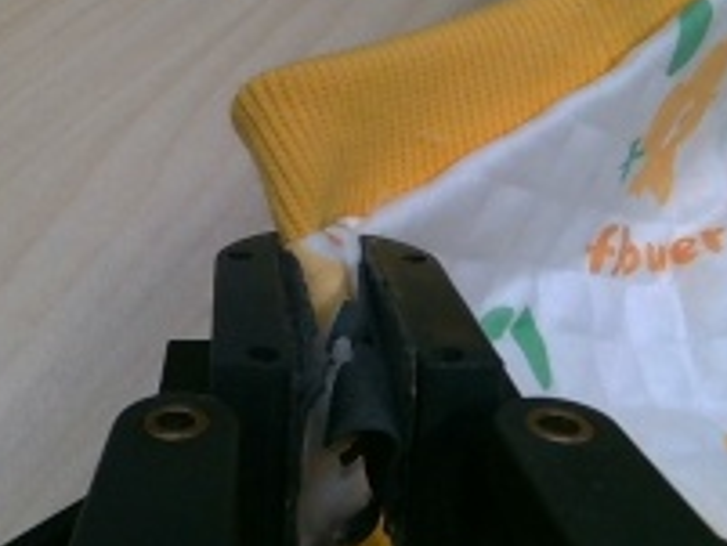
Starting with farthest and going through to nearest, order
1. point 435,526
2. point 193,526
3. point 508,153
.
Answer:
point 508,153 > point 435,526 > point 193,526

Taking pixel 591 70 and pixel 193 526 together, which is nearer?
pixel 193 526

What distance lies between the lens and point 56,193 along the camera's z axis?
17.9 centimetres

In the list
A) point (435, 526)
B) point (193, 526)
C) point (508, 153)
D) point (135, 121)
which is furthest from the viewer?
point (135, 121)

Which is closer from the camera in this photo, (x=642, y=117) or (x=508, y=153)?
(x=508, y=153)

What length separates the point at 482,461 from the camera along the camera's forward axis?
0.076 metres

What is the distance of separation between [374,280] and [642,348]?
0.081 meters

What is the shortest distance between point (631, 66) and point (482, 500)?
6.9 centimetres

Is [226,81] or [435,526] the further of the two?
[226,81]

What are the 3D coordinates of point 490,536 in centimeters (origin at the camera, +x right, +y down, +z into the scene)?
(1.2, 2.5, 7.7)

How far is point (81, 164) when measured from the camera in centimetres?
18.3

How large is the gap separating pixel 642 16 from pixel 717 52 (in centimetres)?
2.3

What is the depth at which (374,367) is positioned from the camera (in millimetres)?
90

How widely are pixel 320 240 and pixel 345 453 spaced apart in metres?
0.027

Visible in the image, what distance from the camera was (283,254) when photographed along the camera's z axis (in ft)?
0.323

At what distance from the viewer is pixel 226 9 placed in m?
0.211

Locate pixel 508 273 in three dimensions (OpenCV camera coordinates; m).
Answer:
(0.023, 0.000, 0.132)

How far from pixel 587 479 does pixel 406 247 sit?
4.0cm

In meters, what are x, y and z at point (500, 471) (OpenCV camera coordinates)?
(0.012, 0.017, 0.072)

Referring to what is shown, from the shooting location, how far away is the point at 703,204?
0.554ft

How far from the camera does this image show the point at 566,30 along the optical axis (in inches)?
4.24

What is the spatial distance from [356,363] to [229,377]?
19mm

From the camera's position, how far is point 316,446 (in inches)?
3.46
